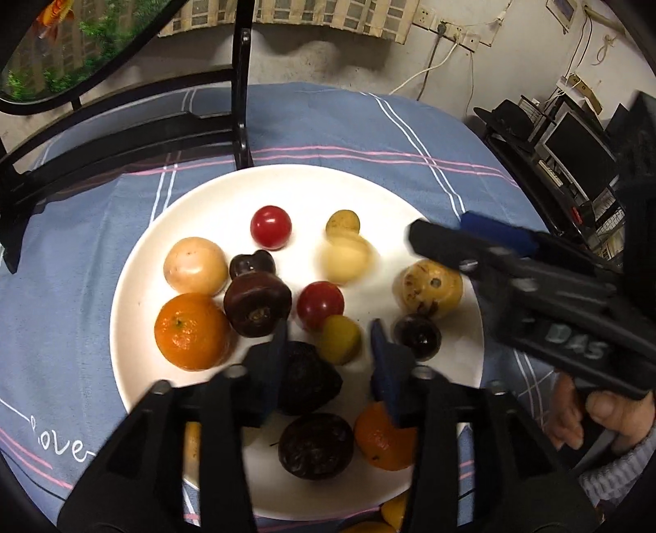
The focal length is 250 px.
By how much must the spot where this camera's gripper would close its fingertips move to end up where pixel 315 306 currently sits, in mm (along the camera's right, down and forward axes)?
(-7, -7, 17)

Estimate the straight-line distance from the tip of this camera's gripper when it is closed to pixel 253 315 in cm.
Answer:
4.3

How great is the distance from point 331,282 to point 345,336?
0.043 m

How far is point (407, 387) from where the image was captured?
0.070 m

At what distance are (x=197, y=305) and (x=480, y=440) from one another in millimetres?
138

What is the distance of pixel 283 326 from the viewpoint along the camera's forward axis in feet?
0.372

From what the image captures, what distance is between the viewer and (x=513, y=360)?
175 mm

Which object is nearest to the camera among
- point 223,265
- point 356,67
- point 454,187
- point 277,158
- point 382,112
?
point 223,265

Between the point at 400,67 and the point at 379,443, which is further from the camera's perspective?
the point at 400,67

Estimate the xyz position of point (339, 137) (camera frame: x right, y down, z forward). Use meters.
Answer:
(0.014, -0.148, 0.278)

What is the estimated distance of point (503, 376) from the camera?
16.7cm

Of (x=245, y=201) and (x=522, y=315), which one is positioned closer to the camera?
(x=522, y=315)

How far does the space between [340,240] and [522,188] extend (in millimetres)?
971

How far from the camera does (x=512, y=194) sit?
0.997 ft

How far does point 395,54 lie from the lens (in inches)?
26.29

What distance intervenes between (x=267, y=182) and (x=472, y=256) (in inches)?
6.55

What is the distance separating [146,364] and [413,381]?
150mm

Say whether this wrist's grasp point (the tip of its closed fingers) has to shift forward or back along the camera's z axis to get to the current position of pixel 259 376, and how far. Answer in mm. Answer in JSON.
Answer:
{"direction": "back", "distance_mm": 52}

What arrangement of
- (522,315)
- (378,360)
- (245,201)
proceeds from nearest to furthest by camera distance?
(522,315)
(378,360)
(245,201)

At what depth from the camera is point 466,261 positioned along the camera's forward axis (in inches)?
3.56

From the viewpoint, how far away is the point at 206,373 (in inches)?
5.24

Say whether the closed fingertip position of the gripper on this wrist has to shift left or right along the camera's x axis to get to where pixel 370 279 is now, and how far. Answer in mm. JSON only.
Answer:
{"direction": "right", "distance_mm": 33}

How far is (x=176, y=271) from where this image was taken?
137mm

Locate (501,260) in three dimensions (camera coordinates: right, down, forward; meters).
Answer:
(0.063, 0.000, 0.076)

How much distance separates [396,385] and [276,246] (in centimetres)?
13.4

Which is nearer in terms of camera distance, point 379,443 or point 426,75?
point 379,443

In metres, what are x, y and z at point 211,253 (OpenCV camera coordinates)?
(-0.074, -0.004, 0.150)
